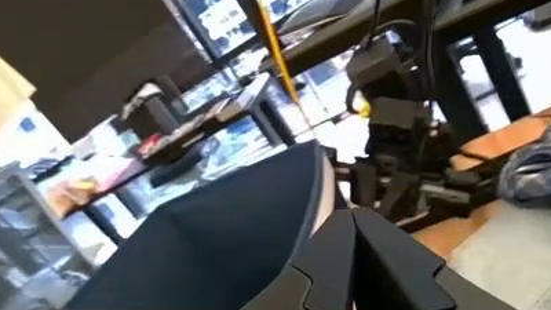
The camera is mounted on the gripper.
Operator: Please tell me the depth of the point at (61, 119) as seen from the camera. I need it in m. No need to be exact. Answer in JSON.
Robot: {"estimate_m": 3.1}
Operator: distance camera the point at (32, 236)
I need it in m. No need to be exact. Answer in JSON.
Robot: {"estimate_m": 1.5}
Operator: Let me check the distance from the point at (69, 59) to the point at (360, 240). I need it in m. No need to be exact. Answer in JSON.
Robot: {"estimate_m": 3.2}
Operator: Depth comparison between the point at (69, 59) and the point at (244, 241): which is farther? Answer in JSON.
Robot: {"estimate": "point at (69, 59)"}
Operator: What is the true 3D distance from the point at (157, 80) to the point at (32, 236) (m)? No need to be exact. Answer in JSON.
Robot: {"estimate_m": 1.6}
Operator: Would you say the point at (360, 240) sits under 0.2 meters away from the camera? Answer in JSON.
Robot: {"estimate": true}
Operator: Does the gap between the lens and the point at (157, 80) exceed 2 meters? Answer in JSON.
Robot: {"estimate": true}
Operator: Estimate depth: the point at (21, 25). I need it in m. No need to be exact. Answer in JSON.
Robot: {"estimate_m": 2.9}
